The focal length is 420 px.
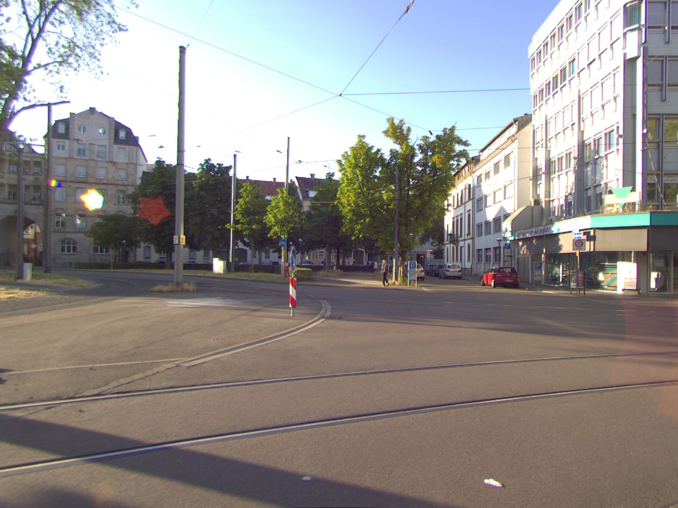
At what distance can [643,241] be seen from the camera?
2201 centimetres

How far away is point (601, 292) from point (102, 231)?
157 feet

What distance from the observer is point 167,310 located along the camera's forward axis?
10.9 meters

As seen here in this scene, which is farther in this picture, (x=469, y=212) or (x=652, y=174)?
(x=469, y=212)

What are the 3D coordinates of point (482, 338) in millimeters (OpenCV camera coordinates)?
(2651, 1516, 7719)

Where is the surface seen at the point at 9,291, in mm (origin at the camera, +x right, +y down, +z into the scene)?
(-12660, 1402, 16005)

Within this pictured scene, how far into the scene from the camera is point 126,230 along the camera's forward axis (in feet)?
168

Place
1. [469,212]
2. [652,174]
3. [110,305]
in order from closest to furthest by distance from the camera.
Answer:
[110,305] < [652,174] < [469,212]

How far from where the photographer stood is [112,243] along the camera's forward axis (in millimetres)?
56550

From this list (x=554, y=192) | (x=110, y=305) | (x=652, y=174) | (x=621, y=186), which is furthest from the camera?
(x=554, y=192)

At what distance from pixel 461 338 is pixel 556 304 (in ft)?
30.1

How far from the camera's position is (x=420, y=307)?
1320 centimetres

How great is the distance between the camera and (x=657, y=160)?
22.5 meters

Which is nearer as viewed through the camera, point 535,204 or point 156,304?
point 156,304

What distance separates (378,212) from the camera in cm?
2986

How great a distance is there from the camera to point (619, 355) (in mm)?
6653

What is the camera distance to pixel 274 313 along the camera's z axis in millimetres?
10611

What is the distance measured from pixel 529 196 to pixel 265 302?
27.0m

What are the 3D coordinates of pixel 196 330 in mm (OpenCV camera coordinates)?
(-2687, 1392, 7875)

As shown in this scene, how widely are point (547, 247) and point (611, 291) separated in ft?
18.7

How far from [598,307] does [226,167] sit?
3902 cm

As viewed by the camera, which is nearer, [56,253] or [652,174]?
[652,174]

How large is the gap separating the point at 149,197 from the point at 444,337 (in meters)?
48.7
